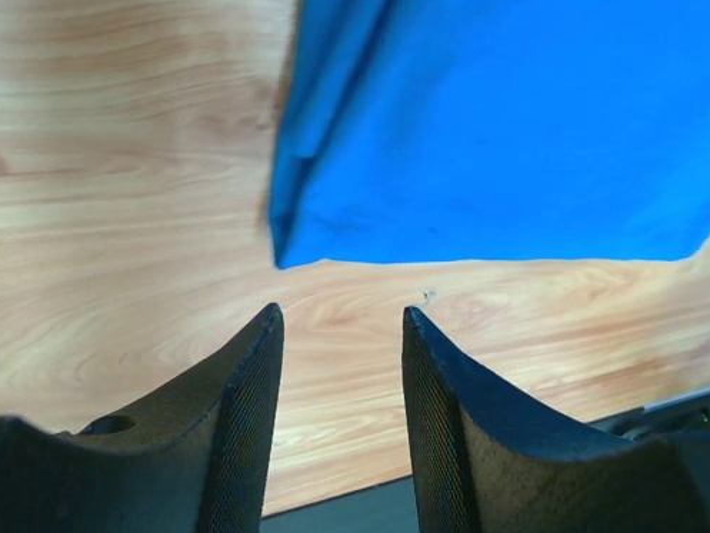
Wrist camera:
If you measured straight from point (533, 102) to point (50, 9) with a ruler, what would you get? About 0.140 metres
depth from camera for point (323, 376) About 0.277 metres
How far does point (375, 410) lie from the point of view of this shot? About 0.318 metres
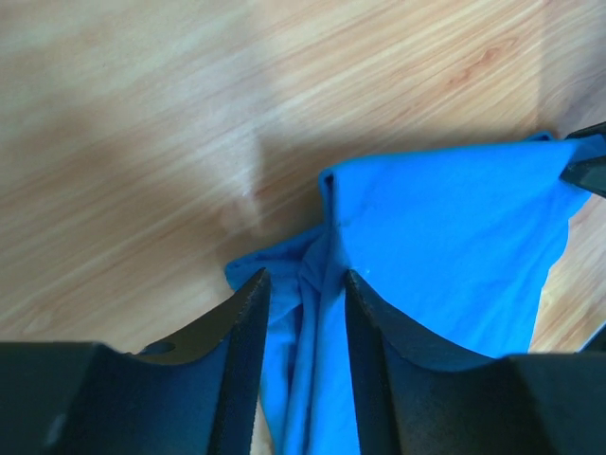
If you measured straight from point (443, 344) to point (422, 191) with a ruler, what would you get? About 0.109 metres
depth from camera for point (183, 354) About 0.068 metres
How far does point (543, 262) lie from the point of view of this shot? About 0.276 metres
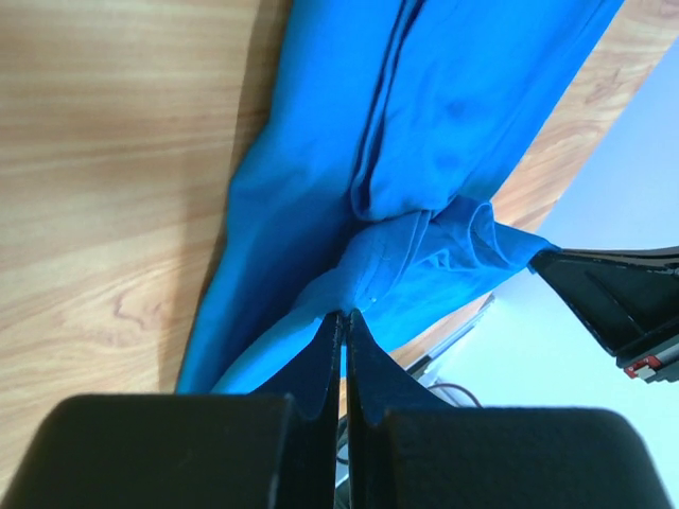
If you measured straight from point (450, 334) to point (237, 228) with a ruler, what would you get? About 0.632 metres
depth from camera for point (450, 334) About 0.726 metres
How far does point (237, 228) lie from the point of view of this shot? About 0.153 metres
